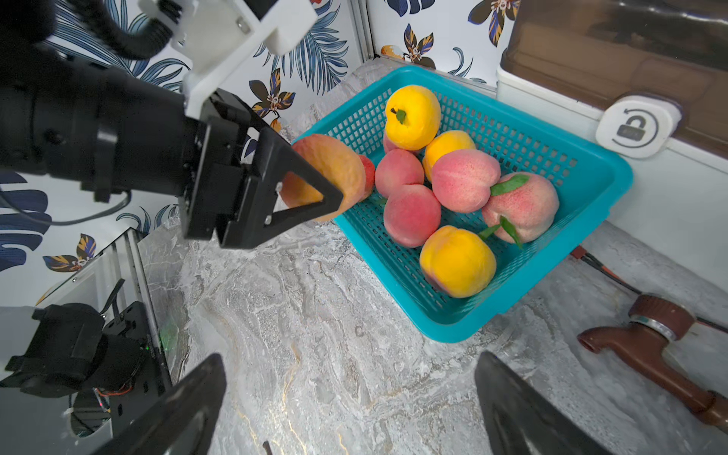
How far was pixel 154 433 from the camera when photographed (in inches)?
2.42

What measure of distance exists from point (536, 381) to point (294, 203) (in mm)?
300

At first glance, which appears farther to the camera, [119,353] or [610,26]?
[119,353]

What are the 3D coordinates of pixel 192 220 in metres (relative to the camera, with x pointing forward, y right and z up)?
(0.135, -0.085, 0.001)

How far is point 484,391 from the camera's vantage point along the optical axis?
0.092 metres

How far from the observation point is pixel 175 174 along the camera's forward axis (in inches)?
5.52

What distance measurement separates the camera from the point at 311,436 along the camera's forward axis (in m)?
0.294

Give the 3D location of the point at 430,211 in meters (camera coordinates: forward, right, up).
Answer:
(0.319, 0.098, 0.013)

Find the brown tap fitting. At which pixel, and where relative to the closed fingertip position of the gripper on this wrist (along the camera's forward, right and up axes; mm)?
[649,338], offset (145, 280, -52)

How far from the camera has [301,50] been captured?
622 millimetres

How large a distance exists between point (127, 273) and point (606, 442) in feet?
2.426

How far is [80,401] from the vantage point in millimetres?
380

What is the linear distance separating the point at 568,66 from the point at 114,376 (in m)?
0.664

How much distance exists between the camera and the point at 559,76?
0.273 meters

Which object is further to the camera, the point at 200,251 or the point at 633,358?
the point at 200,251

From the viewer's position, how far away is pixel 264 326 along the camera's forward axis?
0.376 meters

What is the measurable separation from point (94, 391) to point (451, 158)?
593 millimetres
